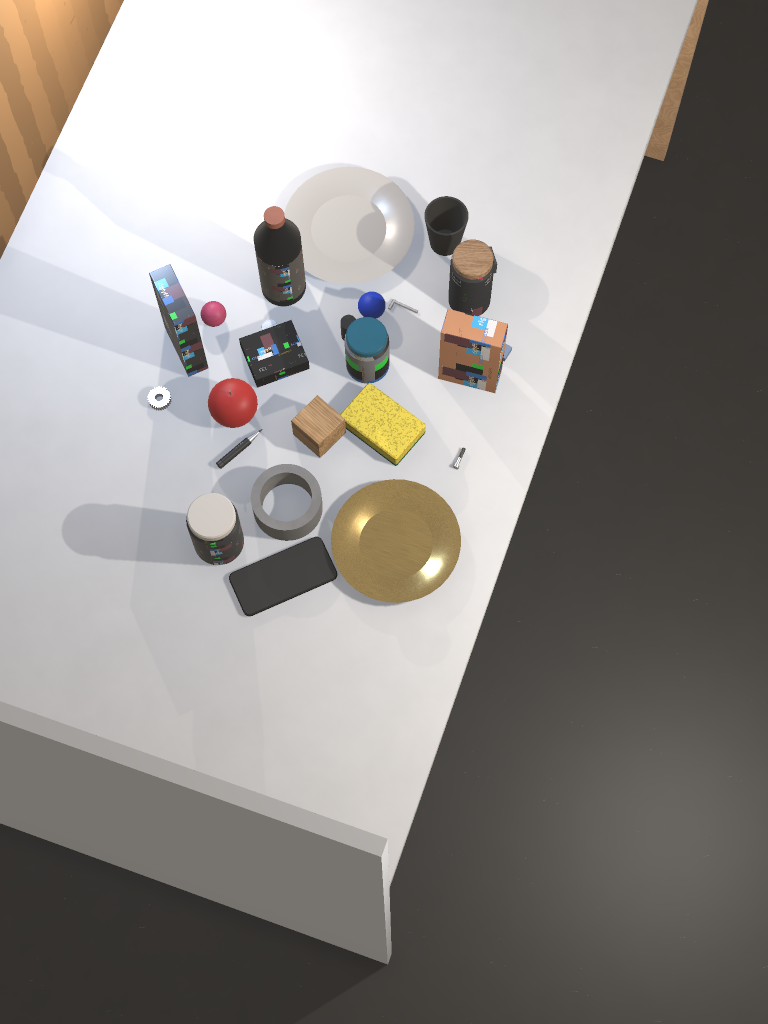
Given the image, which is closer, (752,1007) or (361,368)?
(361,368)

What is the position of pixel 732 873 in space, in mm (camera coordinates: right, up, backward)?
(622, -646, -3087)

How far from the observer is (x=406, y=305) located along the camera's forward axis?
2.672 metres

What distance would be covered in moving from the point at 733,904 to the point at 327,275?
1336mm

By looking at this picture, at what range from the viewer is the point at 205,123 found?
9.146 feet

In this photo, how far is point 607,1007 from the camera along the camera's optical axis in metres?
3.012

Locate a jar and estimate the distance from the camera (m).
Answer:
(471,277), 2.541 m

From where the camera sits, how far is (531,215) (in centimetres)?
272.8

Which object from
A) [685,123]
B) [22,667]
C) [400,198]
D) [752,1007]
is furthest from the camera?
[685,123]

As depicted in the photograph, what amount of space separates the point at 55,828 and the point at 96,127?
114.2 centimetres

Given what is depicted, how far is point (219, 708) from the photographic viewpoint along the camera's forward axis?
2467 millimetres

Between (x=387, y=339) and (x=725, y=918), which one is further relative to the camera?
(x=725, y=918)

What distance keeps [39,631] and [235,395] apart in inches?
17.61

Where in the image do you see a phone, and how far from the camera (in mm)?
(283, 576), 2524 mm

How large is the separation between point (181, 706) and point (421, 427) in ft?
1.777

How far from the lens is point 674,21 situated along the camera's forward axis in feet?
9.336

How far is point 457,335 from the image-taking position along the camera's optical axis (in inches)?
97.55

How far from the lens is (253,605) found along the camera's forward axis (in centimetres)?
250.9

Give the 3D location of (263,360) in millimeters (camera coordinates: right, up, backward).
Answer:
(-182, 229, -2615)
